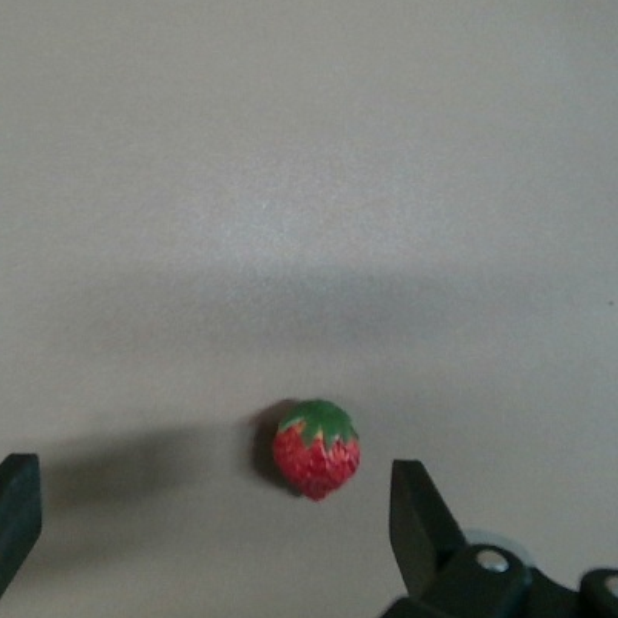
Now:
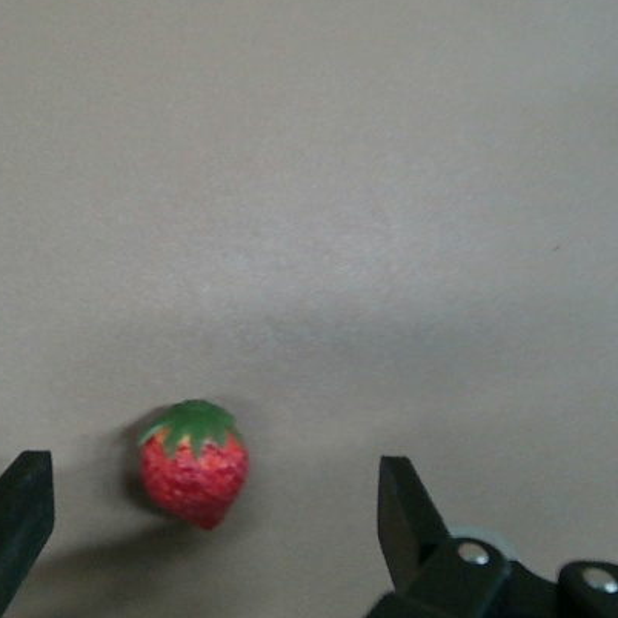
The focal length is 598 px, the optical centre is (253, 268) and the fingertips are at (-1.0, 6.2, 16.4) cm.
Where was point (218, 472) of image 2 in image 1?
[341, 463]
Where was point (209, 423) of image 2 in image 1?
[337, 423]
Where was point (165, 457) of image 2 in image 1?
[301, 445]
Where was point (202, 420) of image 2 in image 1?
[332, 420]
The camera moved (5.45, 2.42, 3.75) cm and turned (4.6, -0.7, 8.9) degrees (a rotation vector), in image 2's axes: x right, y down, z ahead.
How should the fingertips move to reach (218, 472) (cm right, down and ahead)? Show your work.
In image 1: (341, 463)
Lens distortion: small
With the camera's turn undone = (341, 463) rotated by (-4.6, 0.7, -8.9) degrees = (385, 501)
Shift in x = 385 - 218 = 167 px
Pixels from centre = 385 - 253 = 132 px
Depth = (focal length * move right - pixels from centre * move ahead) / shift = (598 * 5.45 - 132 * 3.75) / 167 = (3259.1 - 495) / 167 = 2764.1 / 167 = 16.6 cm
Right of the camera = (x - centre x) * depth / focal length = (218 - 253) * 16.6 / 598 = -1.0 cm
Down from the camera = (y - centre y) * depth / focal length = (472 - 268) * 16.6 / 598 = 5.7 cm
From the fingertips = (right, down, depth) - fingertips = (-1.0, 5.7, 16.6) - (-1.0, 6.2, 16.4) = (0.0, -0.5, 0.2) cm
Would closing now pinch that exact spot? yes
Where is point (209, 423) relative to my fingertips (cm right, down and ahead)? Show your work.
In image 1: (337, 423)
Lens distortion: small
With the camera's turn undone = (337, 423) rotated by (-4.6, 0.7, -8.9) degrees = (374, 460)
Shift in x = 374 - 209 = 165 px
Pixels from centre = 374 - 253 = 121 px
Depth = (focal length * move right - pixels from centre * move ahead) / shift = (598 * 5.45 - 121 * 3.75) / 165 = (3259.1 - 453.75) / 165 = 2805.35 / 165 = 17.0 cm
Right of the camera = (x - centre x) * depth / focal length = (209 - 253) * 17.0 / 598 = -1.3 cm
Down from the camera = (y - centre y) * depth / focal length = (423 - 268) * 17.0 / 598 = 4.4 cm
From the fingertips = (right, down, depth) - fingertips = (-1.3, 4.4, 17.0) - (-1.0, 6.2, 16.4) = (-0.3, -1.8, 0.6) cm
Would closing now pinch that exact spot? maybe
